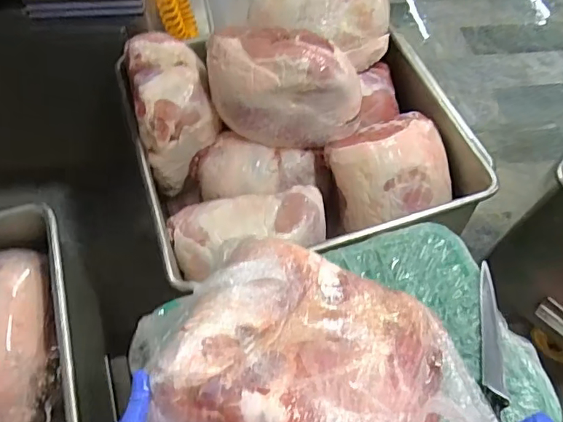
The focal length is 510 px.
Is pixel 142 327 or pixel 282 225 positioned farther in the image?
pixel 282 225

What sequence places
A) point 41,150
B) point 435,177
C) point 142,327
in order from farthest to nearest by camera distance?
point 41,150 > point 435,177 > point 142,327

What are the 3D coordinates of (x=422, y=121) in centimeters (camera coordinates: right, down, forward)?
(29.1, -18.5, 105.7)

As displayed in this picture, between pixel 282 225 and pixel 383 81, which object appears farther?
pixel 383 81

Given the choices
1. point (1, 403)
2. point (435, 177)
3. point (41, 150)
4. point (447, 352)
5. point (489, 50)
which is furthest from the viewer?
point (489, 50)

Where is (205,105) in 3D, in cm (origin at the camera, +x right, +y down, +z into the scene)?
(-15.6, -21.6, 104.2)

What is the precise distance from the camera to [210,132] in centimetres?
110.1

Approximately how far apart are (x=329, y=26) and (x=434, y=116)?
0.976 feet

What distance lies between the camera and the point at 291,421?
0.521 meters

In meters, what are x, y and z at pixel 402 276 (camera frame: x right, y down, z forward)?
(0.190, 0.103, 0.804)

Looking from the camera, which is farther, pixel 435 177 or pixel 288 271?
pixel 435 177

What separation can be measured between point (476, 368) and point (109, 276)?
1.155 meters

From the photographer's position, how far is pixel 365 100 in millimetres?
1106

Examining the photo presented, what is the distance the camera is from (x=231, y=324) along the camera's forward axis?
0.580m

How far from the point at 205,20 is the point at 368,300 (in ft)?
3.621

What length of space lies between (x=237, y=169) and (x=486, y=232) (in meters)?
0.966

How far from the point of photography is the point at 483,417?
1.740 ft

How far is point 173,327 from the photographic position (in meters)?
0.635

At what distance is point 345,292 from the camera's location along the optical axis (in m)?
0.623

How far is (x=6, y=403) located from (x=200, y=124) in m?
0.607

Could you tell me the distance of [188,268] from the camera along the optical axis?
3.271 feet

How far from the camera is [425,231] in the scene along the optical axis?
2.752ft

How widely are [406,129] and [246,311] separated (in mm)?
610
